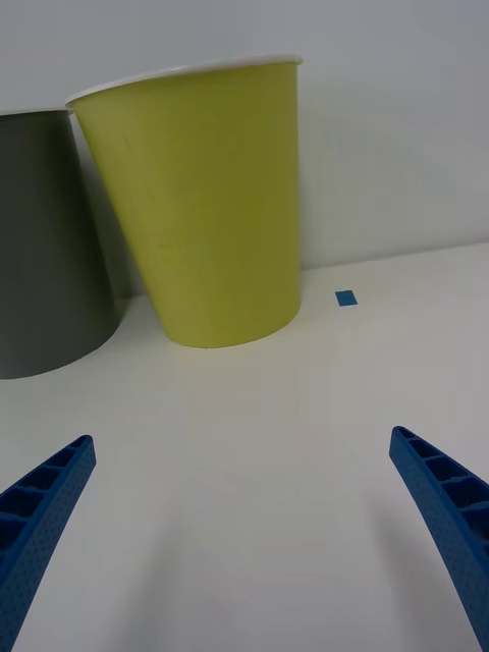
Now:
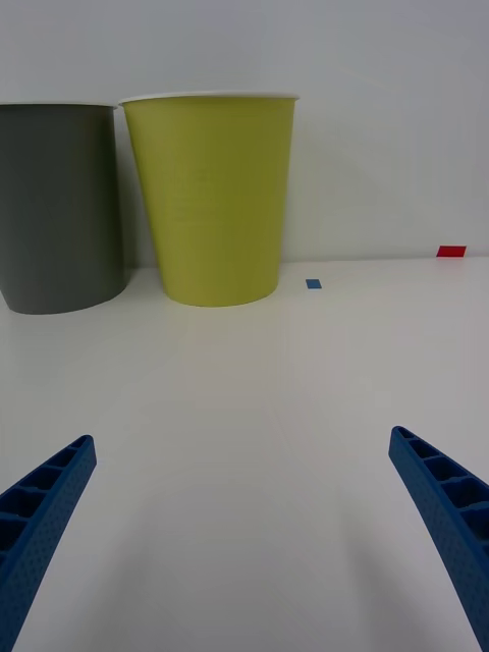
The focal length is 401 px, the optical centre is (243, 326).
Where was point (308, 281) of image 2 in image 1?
[338, 294]
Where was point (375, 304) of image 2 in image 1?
[431, 320]
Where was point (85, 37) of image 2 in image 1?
[28, 27]
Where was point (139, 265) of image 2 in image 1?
[134, 293]
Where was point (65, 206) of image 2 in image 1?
[20, 245]
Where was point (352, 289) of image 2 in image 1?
[397, 300]
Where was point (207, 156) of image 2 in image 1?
[186, 158]
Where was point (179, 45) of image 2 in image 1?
[144, 19]
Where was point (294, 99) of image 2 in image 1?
[296, 63]
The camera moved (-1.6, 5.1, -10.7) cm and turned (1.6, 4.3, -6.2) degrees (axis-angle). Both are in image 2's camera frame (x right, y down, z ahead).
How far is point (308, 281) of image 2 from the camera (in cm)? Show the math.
Same point in image 1: (338, 294)
Lens distortion: small
Corrected for the turn = (338, 294) rotated by (-1.6, -4.3, 6.2) degrees = (309, 314)
Shift in y = 314 − 281 = 33 px
Pixels from centre = 314 − 326 = -12 px
Depth = (focal length × move down − pixels from centre × move ahead) / shift = (401 × 5.1 − (-12) × (-10.7)) / 33 = (2045.1 − 128.4) / 33 = 1916.7 / 33 = 58.1 cm
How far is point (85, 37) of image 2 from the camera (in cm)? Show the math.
Same point in image 1: (28, 27)
Lens distortion: too large to triangulate
Depth ≈ 51.6 cm
